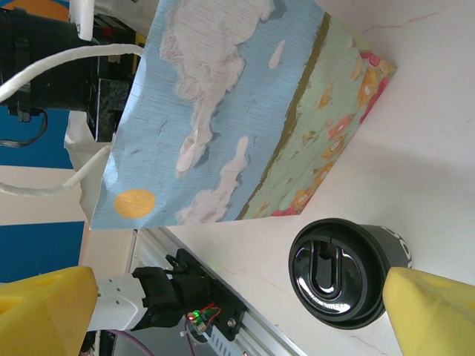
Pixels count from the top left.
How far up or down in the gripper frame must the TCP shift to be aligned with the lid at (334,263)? down 8.9 centimetres
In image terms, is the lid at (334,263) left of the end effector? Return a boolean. false
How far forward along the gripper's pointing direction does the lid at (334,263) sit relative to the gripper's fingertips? ~10.4 centimetres
